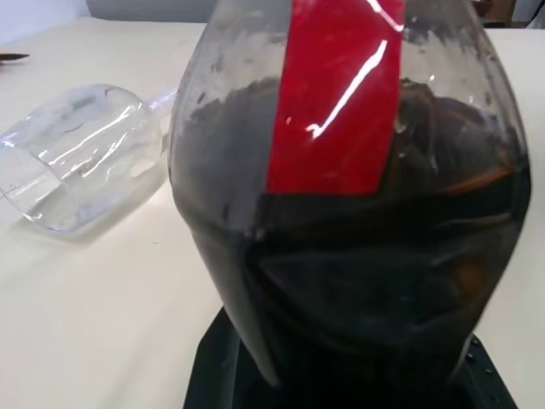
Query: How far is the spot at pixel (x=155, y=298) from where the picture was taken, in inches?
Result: Maybe 7.6 inches.
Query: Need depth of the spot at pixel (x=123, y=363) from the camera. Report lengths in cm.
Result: That's 16.5 centimeters.
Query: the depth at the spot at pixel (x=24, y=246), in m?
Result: Its depth is about 0.235 meters.
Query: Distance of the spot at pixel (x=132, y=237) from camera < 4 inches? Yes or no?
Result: no
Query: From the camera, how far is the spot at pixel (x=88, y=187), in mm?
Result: The camera is 225 millimeters from the spot at pixel (x=88, y=187).
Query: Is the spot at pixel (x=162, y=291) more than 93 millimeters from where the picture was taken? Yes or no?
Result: yes
